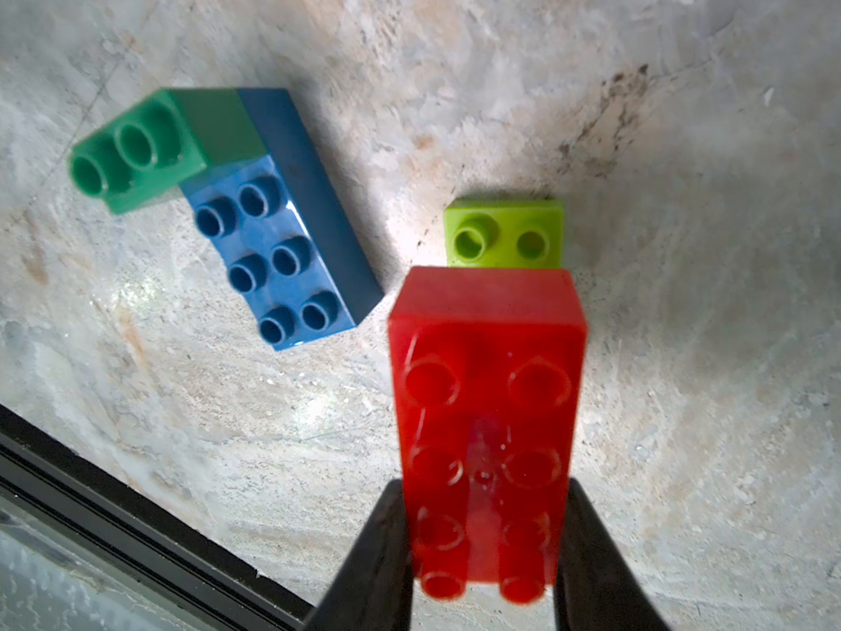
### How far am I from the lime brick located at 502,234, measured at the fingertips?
6.2 cm

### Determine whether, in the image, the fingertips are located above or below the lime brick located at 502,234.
below

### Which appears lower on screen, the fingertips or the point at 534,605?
the point at 534,605

